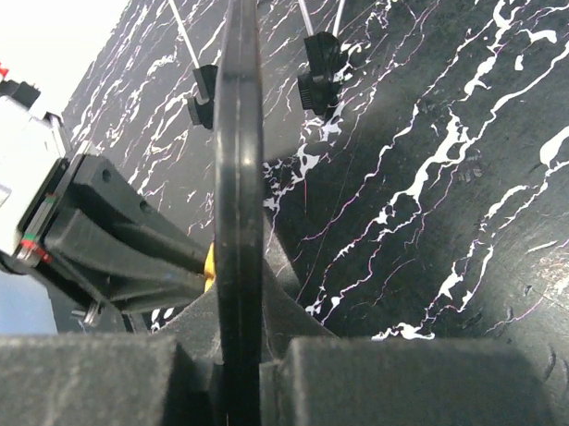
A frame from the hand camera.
I'd like the distance from the camera to pixel (529, 343). (Unit: inches) Answer in a sentence. I'd say 8.8 inches.
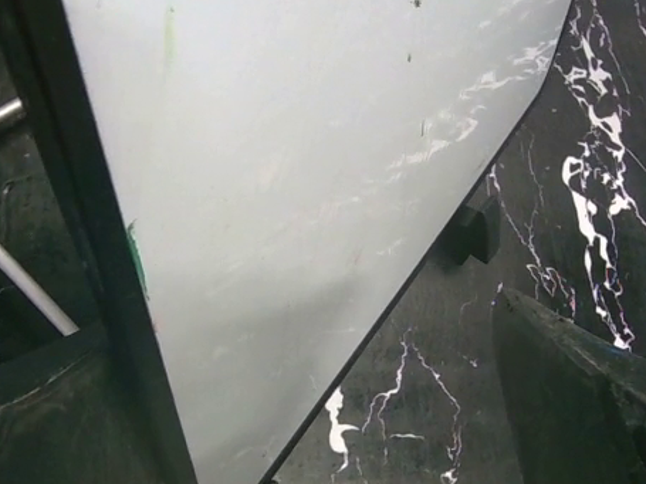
I'd like the distance from the camera to pixel (81, 398). (Unit: inches) Answer in a sentence. I'd say 3.7 inches.
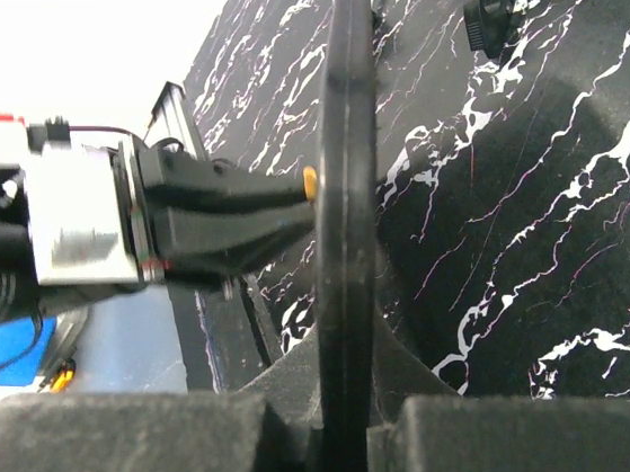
I'd like the distance from the camera to pixel (20, 301). (Unit: inches) Answer in a sentence. I'd say 10.4 inches.
